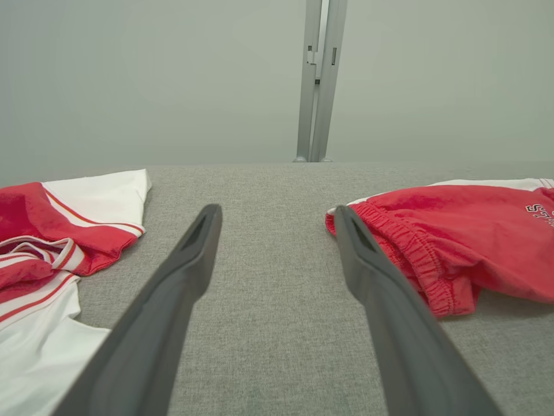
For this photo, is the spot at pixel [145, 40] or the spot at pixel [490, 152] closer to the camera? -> The spot at pixel [145, 40] is closest.
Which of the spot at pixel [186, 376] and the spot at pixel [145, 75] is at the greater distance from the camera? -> The spot at pixel [145, 75] sits farther back.
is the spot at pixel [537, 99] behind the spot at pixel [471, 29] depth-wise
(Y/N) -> Y
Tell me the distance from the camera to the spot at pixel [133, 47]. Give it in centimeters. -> Somewhere near 57.5 cm.
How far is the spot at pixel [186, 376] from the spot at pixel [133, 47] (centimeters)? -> Approximately 64.9 cm.
